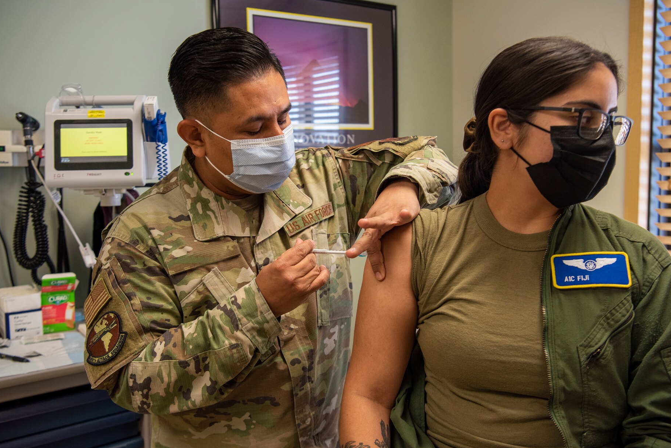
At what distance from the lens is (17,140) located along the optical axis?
6.88ft

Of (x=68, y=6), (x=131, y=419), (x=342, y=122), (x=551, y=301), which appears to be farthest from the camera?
(x=342, y=122)

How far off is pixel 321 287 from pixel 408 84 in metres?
2.09

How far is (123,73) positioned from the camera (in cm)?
231

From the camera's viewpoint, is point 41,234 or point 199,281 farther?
point 41,234

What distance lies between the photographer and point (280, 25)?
2.60 meters

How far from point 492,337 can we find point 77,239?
1.67 meters

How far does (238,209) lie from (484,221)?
63 centimetres

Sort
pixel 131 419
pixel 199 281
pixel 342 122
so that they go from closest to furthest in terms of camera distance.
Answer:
pixel 199 281
pixel 131 419
pixel 342 122

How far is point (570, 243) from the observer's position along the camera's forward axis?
106 centimetres

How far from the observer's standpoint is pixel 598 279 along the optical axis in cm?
100

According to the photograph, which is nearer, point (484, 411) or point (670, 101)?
point (484, 411)

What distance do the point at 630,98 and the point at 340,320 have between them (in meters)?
1.74

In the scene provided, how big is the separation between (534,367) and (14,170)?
218cm

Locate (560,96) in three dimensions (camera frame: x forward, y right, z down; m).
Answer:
(1.02, 0.47, -0.26)

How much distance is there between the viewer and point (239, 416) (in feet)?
4.02

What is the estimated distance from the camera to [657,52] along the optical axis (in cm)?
221

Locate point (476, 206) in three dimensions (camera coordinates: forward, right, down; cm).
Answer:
(119, 34, -4)

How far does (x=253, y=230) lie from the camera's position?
1.32m

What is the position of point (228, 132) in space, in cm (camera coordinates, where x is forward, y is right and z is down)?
(121, -27, -23)

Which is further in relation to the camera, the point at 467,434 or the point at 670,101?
the point at 670,101

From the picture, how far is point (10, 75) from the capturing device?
2095mm

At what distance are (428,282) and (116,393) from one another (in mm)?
752
